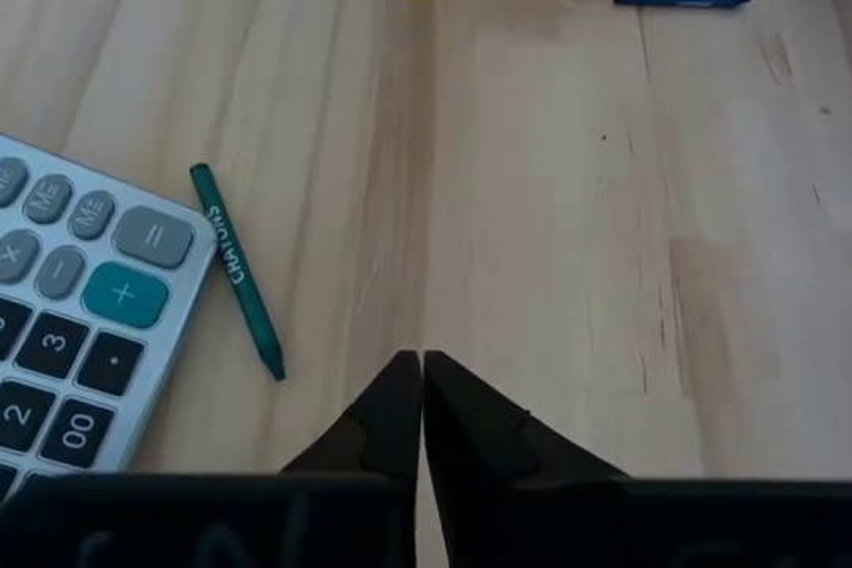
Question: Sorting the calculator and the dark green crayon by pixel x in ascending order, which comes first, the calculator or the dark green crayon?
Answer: the calculator

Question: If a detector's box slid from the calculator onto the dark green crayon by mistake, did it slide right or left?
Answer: right

